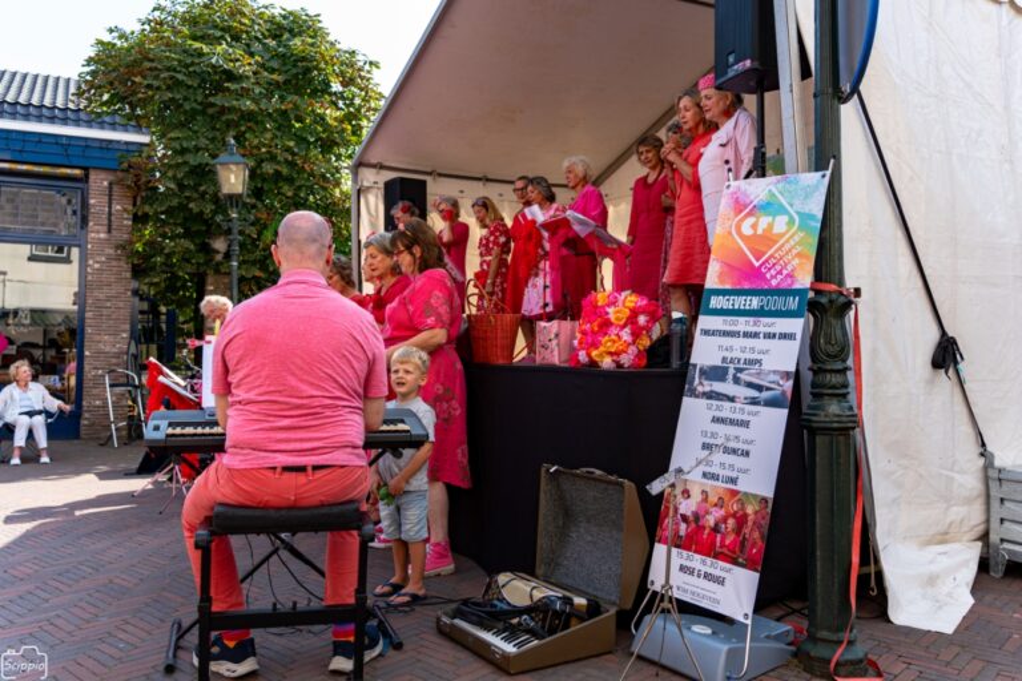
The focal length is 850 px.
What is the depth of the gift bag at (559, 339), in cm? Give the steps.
Edge pixels: (556, 319), (556, 365)
True span ≈ 24.7 cm
Apparent span = 365 − 319 = 46 px
Depth = focal length × true span / apparent span = 850 × 24.7 / 46 = 456.4 cm
